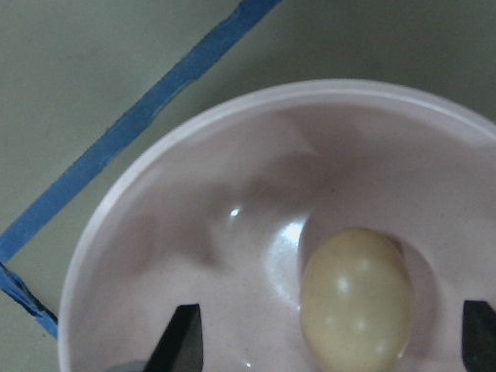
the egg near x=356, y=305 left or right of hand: Right.
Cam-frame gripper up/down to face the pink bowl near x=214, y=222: Up.
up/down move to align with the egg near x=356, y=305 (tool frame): 0.4 cm up.
